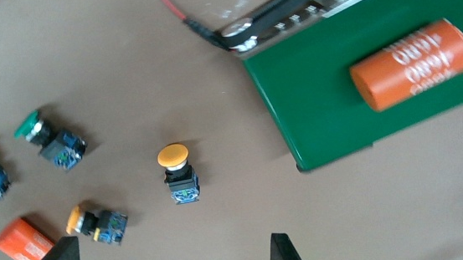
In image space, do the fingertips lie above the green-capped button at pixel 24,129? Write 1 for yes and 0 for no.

0.

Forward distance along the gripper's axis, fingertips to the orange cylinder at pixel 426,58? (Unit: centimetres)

Approx. 11.5 centimetres.

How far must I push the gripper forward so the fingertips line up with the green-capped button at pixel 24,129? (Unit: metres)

Still 0.213 metres.

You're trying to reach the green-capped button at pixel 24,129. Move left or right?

Left, as far as I can tell.

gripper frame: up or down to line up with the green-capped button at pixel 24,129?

It's up.

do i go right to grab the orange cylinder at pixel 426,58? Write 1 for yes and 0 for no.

1

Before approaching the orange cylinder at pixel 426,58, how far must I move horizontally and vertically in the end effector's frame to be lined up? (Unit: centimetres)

It's 20.2 centimetres right and 10.4 centimetres up.

